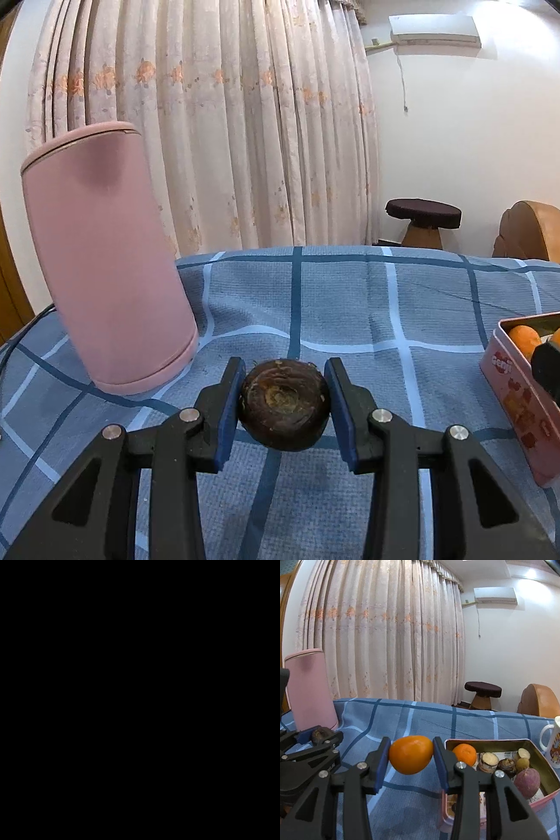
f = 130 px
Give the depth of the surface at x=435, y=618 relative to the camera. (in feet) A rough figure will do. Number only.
5
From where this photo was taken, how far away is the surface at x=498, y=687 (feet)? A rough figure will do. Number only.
6
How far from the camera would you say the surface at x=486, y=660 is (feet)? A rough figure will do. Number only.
7
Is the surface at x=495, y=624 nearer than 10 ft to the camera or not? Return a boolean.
true
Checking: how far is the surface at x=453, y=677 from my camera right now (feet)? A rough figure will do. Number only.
7
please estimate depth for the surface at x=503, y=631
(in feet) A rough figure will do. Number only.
6
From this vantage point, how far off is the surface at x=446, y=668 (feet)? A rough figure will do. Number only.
7
